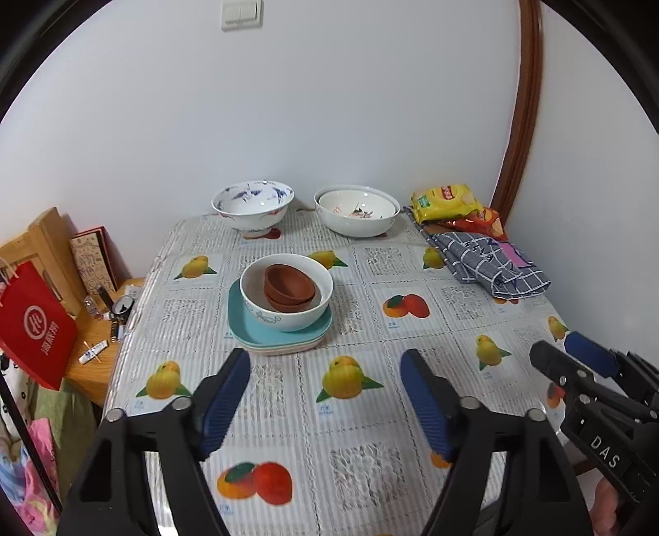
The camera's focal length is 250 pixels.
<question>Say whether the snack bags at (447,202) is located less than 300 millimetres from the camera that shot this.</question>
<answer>no</answer>
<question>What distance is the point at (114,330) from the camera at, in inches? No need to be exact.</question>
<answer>Around 20 inches.</answer>
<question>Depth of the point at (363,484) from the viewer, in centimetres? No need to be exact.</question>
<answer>Around 21 centimetres.</answer>
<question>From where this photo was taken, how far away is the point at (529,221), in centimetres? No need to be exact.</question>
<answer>It's roughly 59 centimetres from the lens.</answer>
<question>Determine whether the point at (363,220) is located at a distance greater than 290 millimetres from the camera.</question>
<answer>yes</answer>
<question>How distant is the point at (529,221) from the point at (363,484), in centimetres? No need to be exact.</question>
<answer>I'd say 83 centimetres.</answer>
